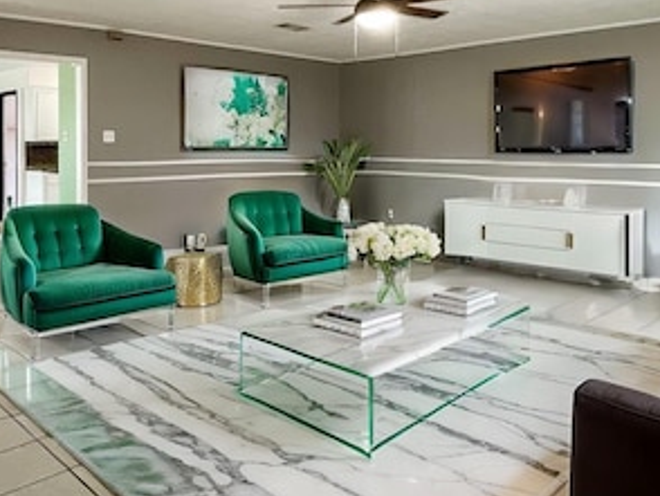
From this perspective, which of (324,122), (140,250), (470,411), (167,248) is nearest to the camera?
(470,411)

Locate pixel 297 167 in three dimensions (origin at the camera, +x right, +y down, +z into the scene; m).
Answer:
(-0.41, -0.99, 7.59)

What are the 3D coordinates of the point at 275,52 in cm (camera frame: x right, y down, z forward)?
(-64, -222, 704)

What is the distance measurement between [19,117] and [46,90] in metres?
0.64

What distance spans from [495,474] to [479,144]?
4746 mm

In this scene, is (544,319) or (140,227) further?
(140,227)

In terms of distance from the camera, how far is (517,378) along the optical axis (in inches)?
139

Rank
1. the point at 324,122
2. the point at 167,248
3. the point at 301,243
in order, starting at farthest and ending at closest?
1. the point at 324,122
2. the point at 167,248
3. the point at 301,243

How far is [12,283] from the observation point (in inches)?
145

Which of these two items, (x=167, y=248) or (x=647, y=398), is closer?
(x=647, y=398)

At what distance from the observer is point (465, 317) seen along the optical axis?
3.39 metres

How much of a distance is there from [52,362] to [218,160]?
11.5 ft

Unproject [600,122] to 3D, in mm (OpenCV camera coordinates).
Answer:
(2416, -1157, 5886)

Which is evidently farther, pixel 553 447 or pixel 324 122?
pixel 324 122

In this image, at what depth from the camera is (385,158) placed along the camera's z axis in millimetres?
7630

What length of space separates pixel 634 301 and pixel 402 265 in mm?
2757

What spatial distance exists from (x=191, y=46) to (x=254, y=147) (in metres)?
1.30

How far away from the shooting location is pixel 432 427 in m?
2.92

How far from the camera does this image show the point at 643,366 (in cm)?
375

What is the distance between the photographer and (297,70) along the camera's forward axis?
24.3ft

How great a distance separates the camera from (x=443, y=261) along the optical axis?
691 cm

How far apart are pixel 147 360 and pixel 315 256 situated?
198 centimetres

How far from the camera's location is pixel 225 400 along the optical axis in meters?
3.12
